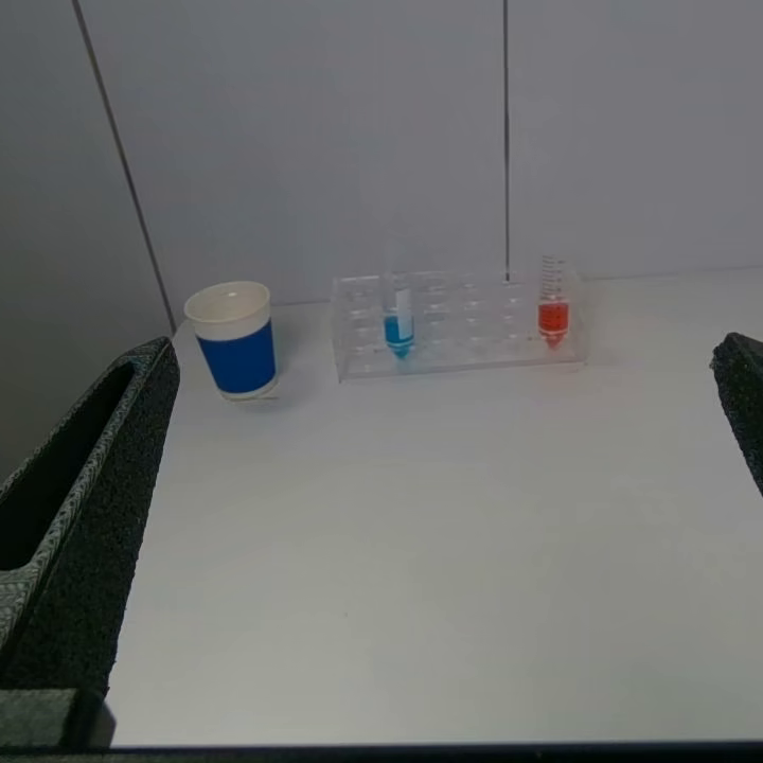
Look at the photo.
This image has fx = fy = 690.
**Question:** With axes x forward, y left, z up, give the vector in m that goes from the camera to the blue-and-white paper cup.
**Answer:** (0.601, 0.144, 0.033)

